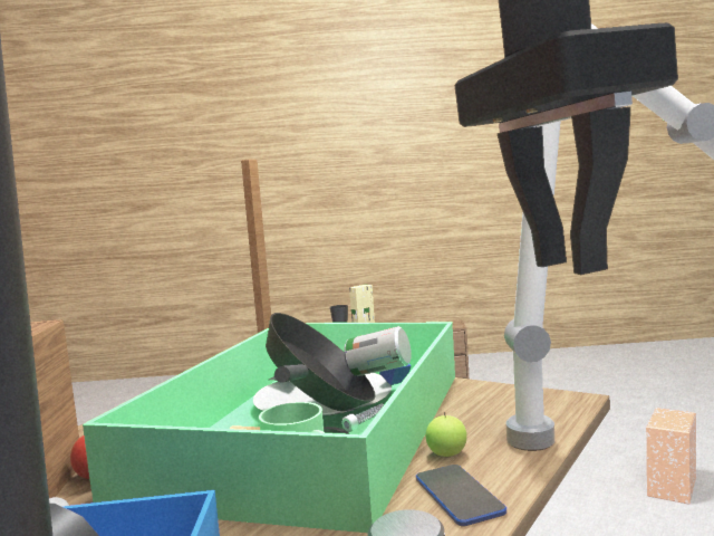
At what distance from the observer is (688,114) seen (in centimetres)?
89.5

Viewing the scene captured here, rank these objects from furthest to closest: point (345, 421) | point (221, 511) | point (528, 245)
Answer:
1. point (345, 421)
2. point (528, 245)
3. point (221, 511)

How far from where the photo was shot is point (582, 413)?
104.6cm

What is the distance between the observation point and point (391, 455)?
0.823m

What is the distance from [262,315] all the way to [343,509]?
1.651 metres

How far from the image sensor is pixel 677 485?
77.65 inches

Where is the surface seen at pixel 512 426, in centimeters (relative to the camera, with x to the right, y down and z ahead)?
(23.9, 24.2, 93.4)

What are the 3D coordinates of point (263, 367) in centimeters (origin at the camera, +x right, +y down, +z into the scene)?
(-19.7, 21.3, 132.9)

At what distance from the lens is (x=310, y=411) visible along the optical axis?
2.880ft

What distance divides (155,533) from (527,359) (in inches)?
21.44

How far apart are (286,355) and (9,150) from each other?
67.5 centimetres

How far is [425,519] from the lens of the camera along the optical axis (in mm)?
693

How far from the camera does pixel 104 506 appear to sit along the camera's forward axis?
29.02 inches

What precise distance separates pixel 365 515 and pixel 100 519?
308mm

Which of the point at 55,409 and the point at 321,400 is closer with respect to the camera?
the point at 55,409

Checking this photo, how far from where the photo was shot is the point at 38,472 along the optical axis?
411mm

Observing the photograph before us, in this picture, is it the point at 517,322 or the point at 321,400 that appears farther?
the point at 321,400
